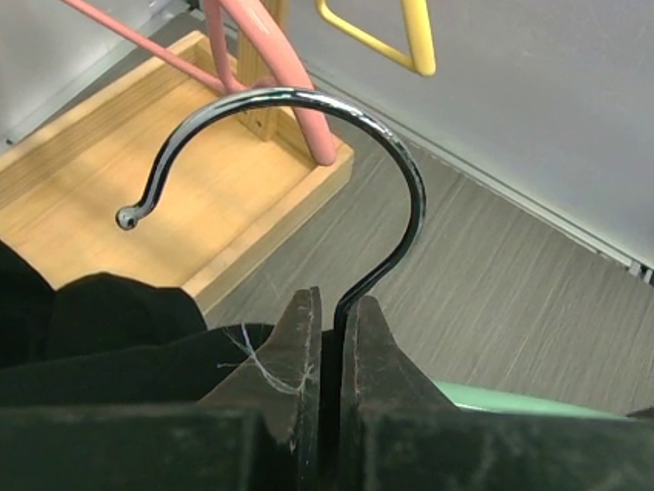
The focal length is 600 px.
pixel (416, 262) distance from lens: 24.4 inches.
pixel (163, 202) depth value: 24.3 inches.
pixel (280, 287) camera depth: 23.3 inches.
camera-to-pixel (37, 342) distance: 17.8 inches.
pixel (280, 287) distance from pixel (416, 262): 5.5 inches.
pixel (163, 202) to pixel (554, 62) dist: 16.3 inches.
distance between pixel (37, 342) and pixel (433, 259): 14.6 inches.
